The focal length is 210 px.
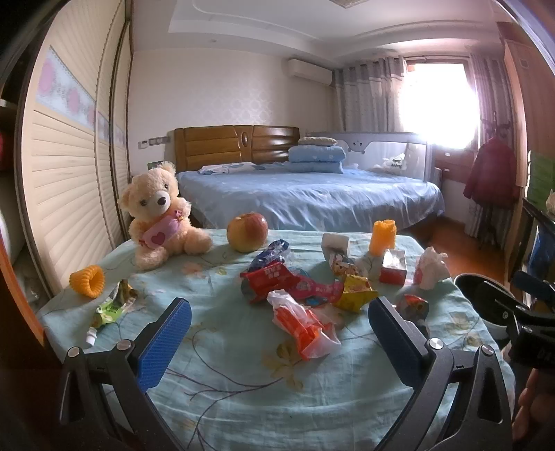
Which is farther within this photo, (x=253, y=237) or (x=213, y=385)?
(x=253, y=237)

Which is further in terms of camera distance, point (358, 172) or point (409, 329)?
point (358, 172)

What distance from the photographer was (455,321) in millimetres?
224

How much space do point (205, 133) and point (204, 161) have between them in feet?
1.127

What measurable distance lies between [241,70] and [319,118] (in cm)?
156.2

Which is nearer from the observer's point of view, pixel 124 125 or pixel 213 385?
pixel 213 385

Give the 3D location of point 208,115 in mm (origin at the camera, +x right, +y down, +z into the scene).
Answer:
(-871, -1478, 2173)

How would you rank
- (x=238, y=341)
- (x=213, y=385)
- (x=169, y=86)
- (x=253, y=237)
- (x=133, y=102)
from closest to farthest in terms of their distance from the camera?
1. (x=213, y=385)
2. (x=238, y=341)
3. (x=253, y=237)
4. (x=133, y=102)
5. (x=169, y=86)

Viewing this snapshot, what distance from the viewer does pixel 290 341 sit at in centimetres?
23.8

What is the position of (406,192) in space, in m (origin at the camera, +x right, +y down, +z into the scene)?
(0.781, -0.285, 1.158)

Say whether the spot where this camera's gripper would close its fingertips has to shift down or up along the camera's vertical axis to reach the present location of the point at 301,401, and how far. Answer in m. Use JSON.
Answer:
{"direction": "down", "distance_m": 0.127}

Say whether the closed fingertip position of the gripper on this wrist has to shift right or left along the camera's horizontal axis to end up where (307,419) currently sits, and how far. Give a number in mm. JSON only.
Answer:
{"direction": "right", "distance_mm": 25}

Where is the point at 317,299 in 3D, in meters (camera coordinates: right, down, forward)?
(0.051, 0.085, 0.287)

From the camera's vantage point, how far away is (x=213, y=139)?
2.256 m

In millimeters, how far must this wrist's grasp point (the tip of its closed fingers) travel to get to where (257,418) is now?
138

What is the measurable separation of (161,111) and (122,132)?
49.3 centimetres

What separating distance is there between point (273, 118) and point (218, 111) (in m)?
0.824

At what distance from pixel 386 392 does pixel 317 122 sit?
12.262 ft

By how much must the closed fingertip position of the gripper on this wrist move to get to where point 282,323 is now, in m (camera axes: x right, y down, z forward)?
(0.001, 0.063, 0.102)

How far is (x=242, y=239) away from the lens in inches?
16.24

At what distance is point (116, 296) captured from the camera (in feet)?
0.838

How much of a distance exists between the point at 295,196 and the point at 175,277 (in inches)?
18.61

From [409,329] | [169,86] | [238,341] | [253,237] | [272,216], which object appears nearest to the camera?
[409,329]

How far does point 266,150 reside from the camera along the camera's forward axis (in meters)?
2.743

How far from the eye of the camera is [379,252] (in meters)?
0.415

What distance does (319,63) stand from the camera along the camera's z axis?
2.448 metres

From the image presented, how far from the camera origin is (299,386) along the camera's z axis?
0.184 m
